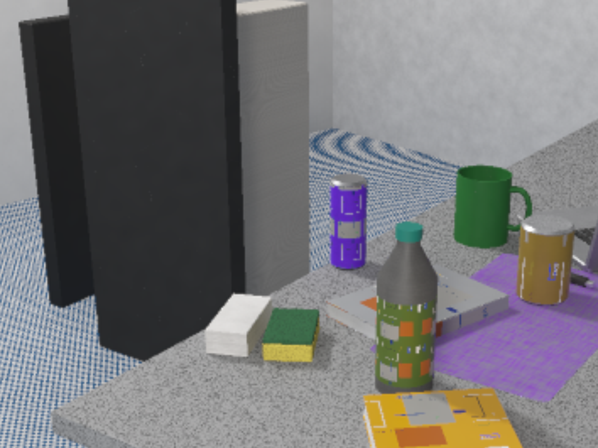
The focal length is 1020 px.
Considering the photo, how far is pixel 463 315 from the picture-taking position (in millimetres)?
1307

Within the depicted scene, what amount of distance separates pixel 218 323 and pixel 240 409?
158mm

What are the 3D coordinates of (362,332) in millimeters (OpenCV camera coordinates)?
(81, 138, 1300)

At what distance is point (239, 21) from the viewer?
2616 mm

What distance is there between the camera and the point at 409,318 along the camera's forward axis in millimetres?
1107

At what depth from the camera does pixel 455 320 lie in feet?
4.26

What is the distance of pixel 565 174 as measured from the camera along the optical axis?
76.06 inches

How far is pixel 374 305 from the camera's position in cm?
133.2

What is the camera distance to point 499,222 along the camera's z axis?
1.56 meters

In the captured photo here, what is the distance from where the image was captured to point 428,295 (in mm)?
1105

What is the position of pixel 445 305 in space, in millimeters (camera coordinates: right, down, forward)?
(192, 107, 1328)
